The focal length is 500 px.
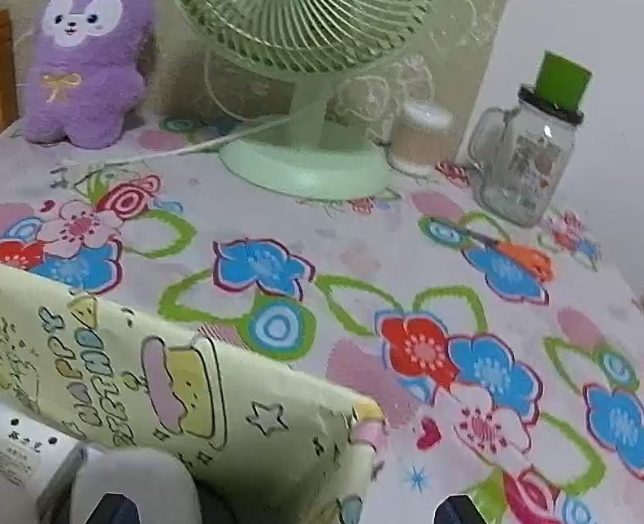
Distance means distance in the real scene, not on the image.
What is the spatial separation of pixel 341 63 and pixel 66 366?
30.2 cm

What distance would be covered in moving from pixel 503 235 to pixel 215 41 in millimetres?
324

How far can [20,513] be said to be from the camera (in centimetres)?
14.5

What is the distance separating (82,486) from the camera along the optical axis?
0.14 m

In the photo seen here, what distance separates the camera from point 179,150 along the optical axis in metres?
0.48

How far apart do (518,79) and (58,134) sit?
0.53 metres

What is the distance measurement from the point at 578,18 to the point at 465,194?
0.29 meters

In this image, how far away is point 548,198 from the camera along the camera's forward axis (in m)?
0.50

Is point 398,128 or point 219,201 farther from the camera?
point 398,128

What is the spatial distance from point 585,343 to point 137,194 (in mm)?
393

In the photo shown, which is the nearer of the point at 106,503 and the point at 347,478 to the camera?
the point at 106,503

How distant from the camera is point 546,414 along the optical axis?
295mm

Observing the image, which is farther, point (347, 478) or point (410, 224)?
point (410, 224)

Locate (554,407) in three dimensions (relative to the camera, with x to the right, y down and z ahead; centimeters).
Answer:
(15.9, 9.0, 30.2)

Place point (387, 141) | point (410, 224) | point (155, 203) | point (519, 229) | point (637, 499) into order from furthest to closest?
point (387, 141), point (519, 229), point (410, 224), point (155, 203), point (637, 499)

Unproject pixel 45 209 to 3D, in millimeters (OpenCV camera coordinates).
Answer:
(-226, -54, 371)

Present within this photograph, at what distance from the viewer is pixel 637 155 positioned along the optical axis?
614mm

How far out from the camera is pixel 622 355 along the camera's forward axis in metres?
0.37

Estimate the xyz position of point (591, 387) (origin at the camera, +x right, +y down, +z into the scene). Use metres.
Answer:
(0.204, 0.083, 0.328)

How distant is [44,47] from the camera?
1.393ft

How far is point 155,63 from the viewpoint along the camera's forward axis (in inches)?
21.20

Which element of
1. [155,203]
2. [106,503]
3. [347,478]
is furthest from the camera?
[155,203]

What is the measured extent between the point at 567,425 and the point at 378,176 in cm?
29.6
